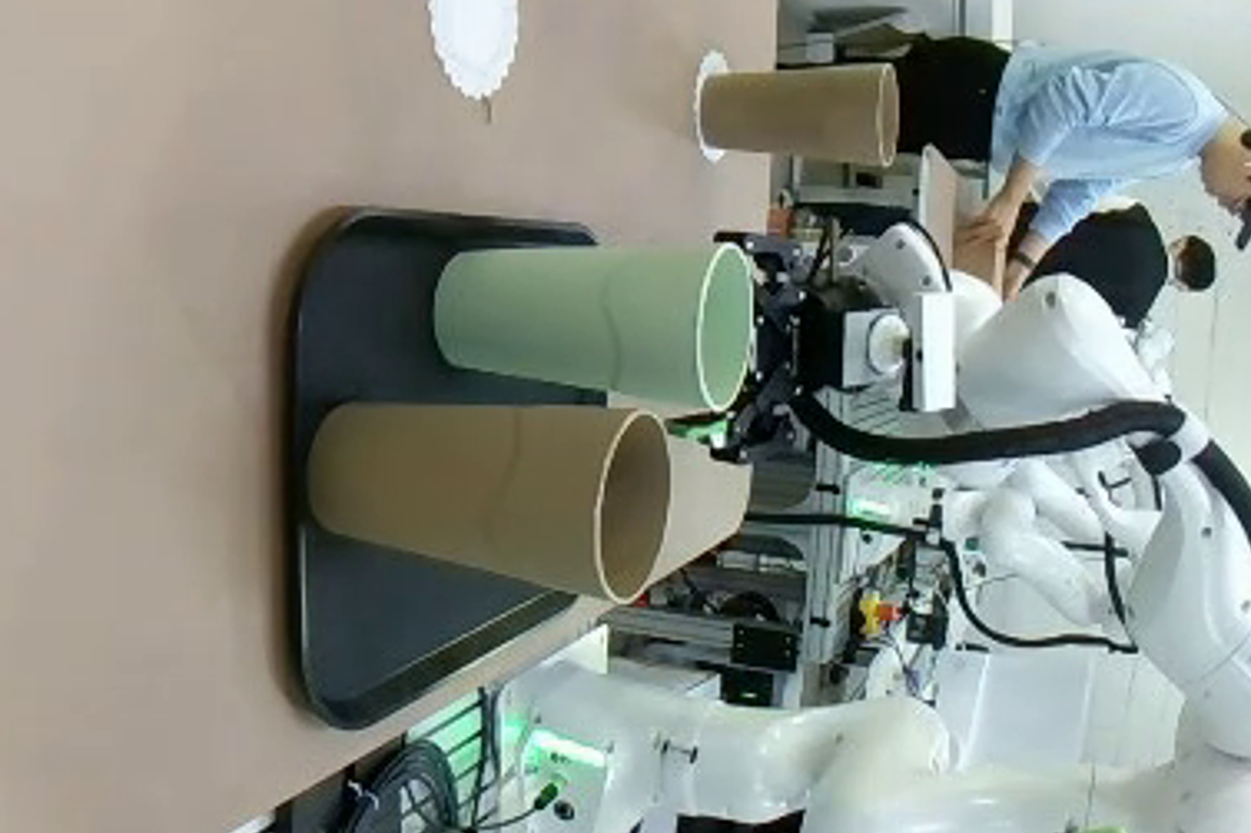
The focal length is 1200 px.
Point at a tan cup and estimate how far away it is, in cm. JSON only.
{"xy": [549, 496], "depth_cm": 49.8}
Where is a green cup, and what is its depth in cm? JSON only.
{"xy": [642, 323], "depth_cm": 58.4}
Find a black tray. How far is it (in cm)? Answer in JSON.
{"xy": [386, 622], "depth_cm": 63.9}
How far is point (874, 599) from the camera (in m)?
2.688
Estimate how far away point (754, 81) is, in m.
0.964
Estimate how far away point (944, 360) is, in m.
0.752
